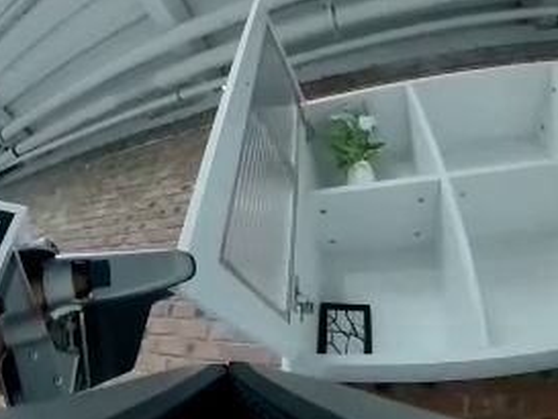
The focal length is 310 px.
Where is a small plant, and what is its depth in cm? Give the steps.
Position in the image: (352, 133)
Opposite edges: (330, 147), (375, 127)
Size in pixels = sqrt((375 - 330)^2 + (147 - 127)^2) = 49 px
Real size: about 12.6 cm
Distance from the camera = focal length * real size / size in pixels = 310 * 12.6 / 49 = 79.7 cm
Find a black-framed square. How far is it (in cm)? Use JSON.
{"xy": [344, 323], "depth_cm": 63.7}
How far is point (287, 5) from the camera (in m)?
1.172
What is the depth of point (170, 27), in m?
1.394
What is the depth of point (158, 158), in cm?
154.4
